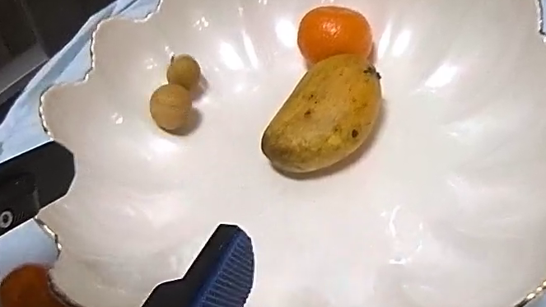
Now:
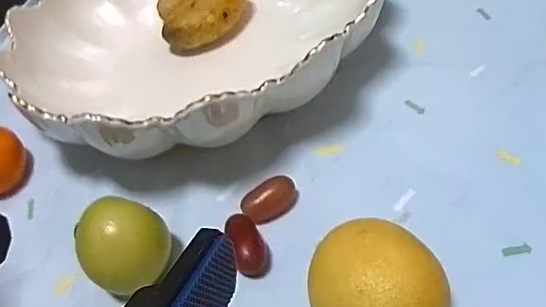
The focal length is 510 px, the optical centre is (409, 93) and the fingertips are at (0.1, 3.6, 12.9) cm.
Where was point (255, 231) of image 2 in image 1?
out of view
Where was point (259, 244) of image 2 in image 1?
out of view
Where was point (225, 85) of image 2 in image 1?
[355, 243]
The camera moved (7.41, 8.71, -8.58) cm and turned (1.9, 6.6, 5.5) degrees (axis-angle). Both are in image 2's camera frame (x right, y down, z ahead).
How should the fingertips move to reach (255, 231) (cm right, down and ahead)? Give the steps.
Same point in image 1: out of view, so can't triangulate
Depth ≈ 22.8 cm
Right of the camera ≈ -7.3 cm
Down from the camera ≈ 6.6 cm
From the fingertips = (right, down, depth) - fingertips = (-7.3, 6.6, 22.8) - (0.1, 3.6, 12.9) = (-7.4, 3.0, 9.9) cm
Between the fingers? no
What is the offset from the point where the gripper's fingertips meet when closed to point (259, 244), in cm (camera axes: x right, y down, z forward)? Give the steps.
Same point in image 1: out of view, so can't triangulate
Depth ≈ 22.2 cm
Right of the camera ≈ -6.9 cm
Down from the camera ≈ 7.0 cm
From the fingertips = (right, down, depth) - fingertips = (-6.9, 7.0, 22.2) - (0.1, 3.6, 12.9) = (-7.0, 3.4, 9.3) cm
Between the fingers? no
